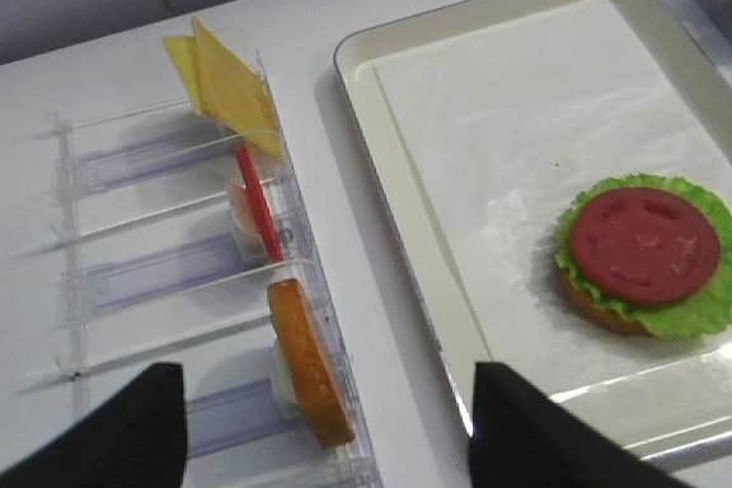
(1) Tell me which is closer to the gripper: the tomato slice at (639, 240) or the tray at (501, 101).
A) the tray
B) the tomato slice
Solution: B
(2) Which way should I jog the tool to line it up with the lettuce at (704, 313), left or right?
A) left
B) right
Solution: B
(3) Depth to the lettuce, please.
A) 788 mm
B) 1710 mm
C) 363 mm
Solution: C
